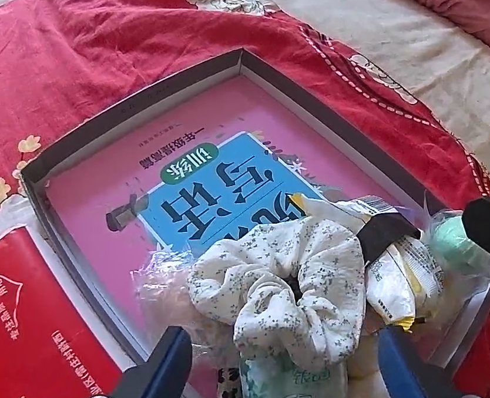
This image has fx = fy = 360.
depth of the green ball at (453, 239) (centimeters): 18.3
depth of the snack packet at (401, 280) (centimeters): 16.0
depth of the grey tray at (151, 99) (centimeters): 28.4
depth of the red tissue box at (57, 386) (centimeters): 11.6
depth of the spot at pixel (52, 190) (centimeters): 24.3
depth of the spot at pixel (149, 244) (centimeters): 23.6
